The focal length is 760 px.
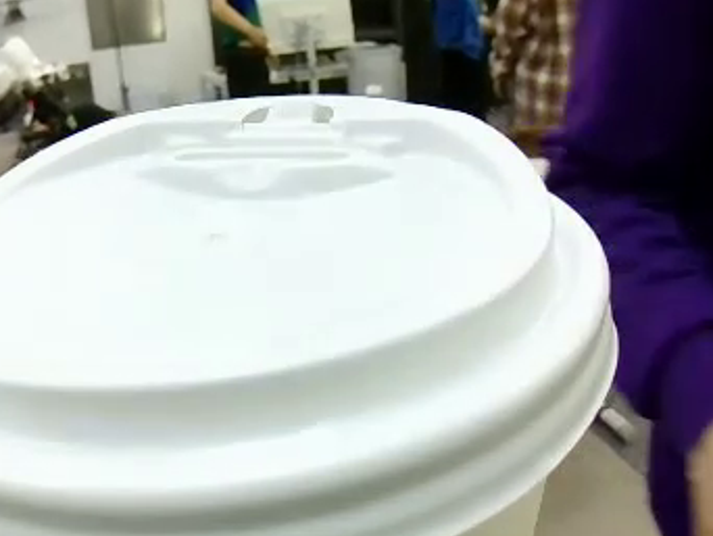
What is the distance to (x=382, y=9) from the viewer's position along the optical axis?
20.887ft

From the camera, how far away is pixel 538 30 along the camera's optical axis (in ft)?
7.776

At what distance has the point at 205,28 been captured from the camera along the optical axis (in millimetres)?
5967

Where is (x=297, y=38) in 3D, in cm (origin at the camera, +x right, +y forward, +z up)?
(-35.7, 485.9, 151.7)

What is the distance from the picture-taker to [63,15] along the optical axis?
5.533 m

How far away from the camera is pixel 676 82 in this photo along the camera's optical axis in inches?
18.06

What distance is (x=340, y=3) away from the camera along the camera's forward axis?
4982mm

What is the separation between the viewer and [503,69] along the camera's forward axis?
2.537 meters

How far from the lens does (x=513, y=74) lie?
250.3 centimetres

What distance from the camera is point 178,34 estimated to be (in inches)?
232.29
